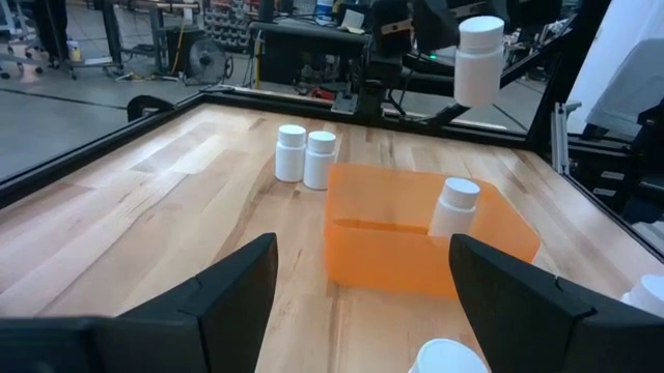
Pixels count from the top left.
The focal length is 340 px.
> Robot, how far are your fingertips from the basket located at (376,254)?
It's 17.6 centimetres.
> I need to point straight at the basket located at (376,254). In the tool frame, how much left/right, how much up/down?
The gripper should go 2.4 centimetres to the right and 9.1 centimetres down.
